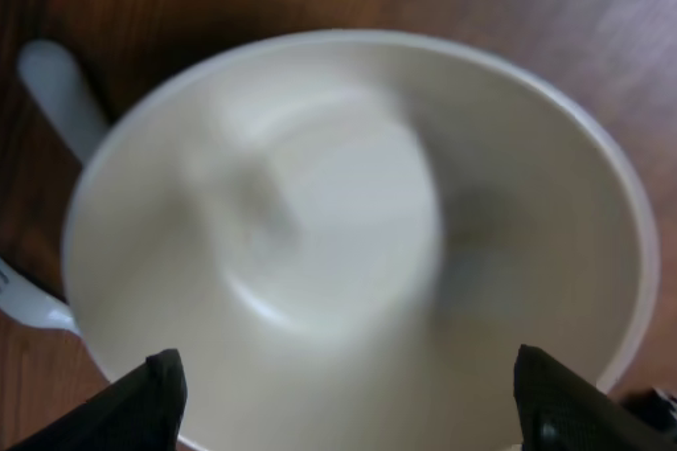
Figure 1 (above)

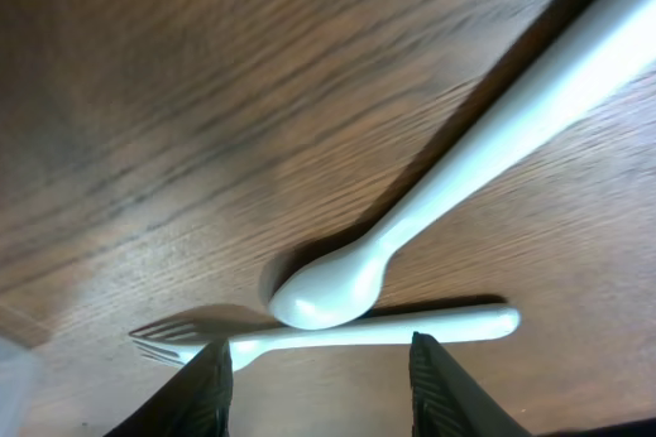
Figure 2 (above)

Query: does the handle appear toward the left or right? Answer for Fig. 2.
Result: right
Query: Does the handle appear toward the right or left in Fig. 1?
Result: left
